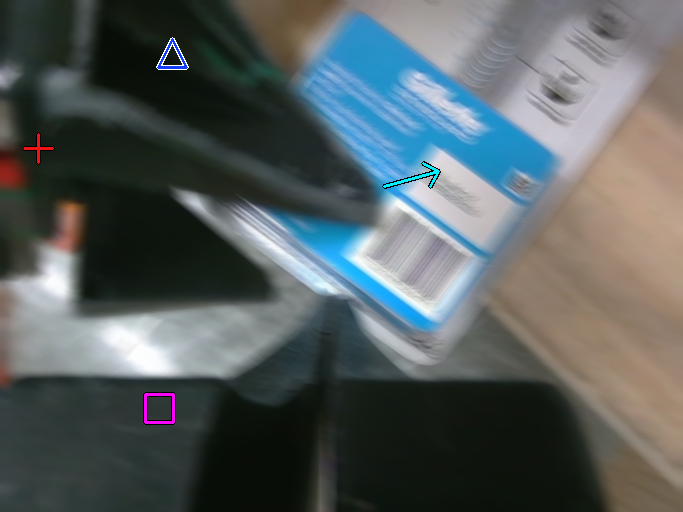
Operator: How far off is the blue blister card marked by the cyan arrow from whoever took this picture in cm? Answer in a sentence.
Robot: The depth at the blue blister card marked by the cyan arrow is 13cm.
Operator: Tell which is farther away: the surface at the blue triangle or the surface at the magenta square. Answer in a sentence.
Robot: Between the surface at the blue triangle and the surface at the magenta square, the greater distance from the camera belongs to the surface at the blue triangle.
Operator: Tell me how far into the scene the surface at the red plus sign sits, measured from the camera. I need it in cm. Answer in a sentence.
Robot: The distance between the lens and the surface at the red plus sign is 8cm.
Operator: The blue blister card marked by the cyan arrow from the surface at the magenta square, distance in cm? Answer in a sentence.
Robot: Taking depth into account, the blue blister card marked by the cyan arrow and the surface at the magenta square are 11cm apart.
